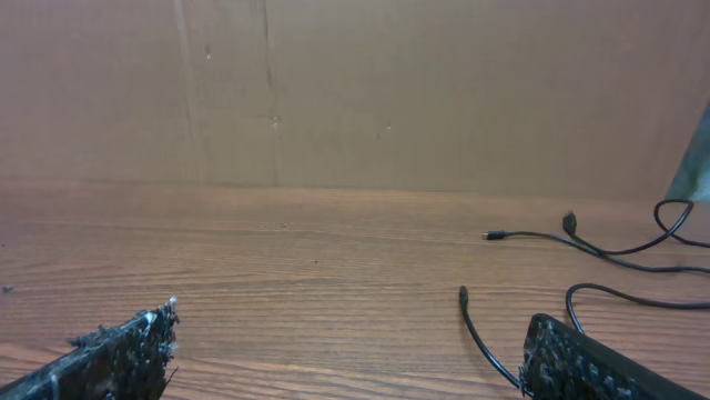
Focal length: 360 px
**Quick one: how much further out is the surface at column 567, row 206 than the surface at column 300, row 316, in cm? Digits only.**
22.5

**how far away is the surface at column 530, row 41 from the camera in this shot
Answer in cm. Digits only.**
52.8

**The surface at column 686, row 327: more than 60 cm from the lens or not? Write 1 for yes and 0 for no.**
0

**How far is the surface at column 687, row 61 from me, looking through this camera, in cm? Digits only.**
52.0

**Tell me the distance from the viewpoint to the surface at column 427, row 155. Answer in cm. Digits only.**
61.0

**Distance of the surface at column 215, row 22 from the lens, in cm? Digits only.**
55.6

